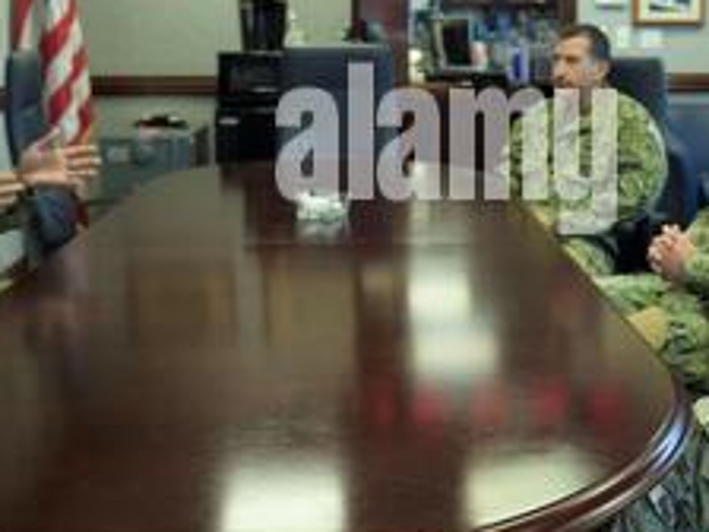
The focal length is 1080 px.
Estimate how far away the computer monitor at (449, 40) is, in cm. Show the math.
Edge pixels: (451, 15), (451, 67)
True span ≈ 31.8 cm
Span in the image = 67 − 15 = 52 px
Depth = focal length × true span / span in the image = 1080 × 31.8 / 52 = 660.5 cm
